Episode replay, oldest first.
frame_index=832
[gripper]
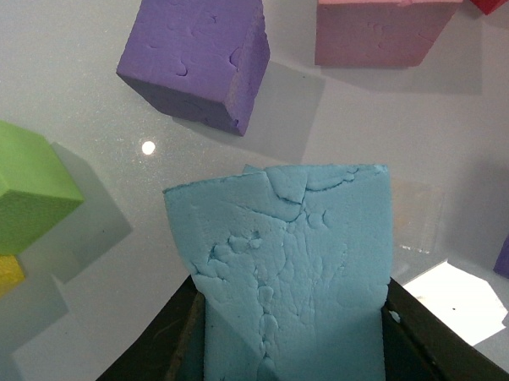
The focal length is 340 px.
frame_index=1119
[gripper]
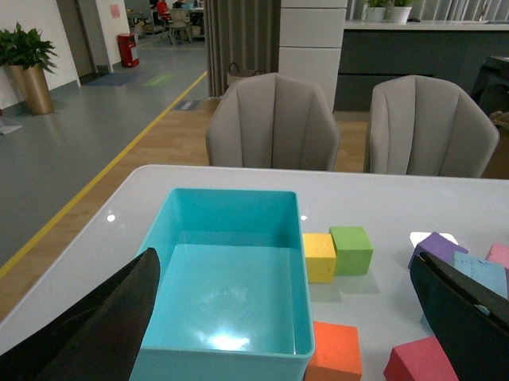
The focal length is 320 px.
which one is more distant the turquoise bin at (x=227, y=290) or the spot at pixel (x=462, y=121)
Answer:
spot at pixel (x=462, y=121)
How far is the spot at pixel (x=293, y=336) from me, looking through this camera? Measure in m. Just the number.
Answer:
0.452
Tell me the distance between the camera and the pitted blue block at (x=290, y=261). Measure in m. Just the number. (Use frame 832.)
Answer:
0.081
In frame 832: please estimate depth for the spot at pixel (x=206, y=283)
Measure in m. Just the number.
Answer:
0.081
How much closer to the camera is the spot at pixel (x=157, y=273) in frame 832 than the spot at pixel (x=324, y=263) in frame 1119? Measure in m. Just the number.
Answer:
0.292
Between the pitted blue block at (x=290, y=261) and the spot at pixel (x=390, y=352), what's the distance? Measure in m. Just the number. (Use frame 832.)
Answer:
0.031
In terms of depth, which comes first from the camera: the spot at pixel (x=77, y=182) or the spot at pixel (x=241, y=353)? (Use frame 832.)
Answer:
spot at pixel (x=241, y=353)
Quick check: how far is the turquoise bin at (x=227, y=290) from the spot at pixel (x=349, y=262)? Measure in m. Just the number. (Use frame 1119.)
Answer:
0.211
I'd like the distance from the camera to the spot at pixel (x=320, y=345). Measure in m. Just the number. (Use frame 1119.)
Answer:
0.373
